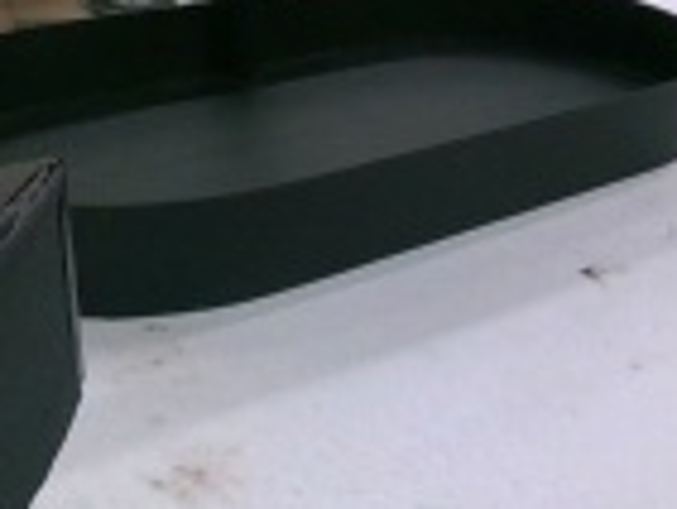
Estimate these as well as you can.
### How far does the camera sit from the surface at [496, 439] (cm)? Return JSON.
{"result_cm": 22.1}

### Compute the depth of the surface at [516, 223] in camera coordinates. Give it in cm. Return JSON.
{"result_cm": 31.1}

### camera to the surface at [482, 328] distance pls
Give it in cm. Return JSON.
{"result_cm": 25.9}

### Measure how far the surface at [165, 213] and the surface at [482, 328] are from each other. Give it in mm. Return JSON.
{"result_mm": 82}

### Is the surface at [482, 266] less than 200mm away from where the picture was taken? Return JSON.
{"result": false}

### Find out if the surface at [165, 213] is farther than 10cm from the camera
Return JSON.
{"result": true}

